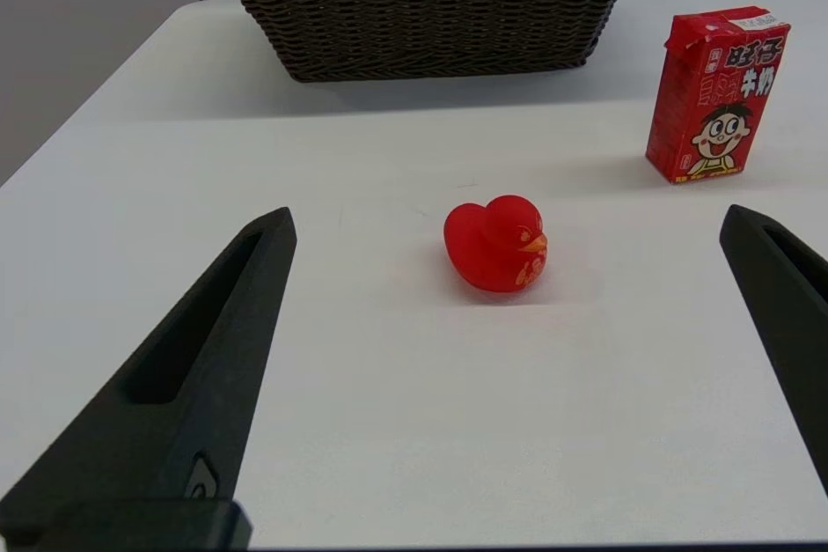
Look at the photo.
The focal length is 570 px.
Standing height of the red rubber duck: 4cm
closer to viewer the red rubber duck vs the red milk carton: the red rubber duck
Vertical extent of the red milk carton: 9cm
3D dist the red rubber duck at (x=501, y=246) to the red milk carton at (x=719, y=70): 14cm
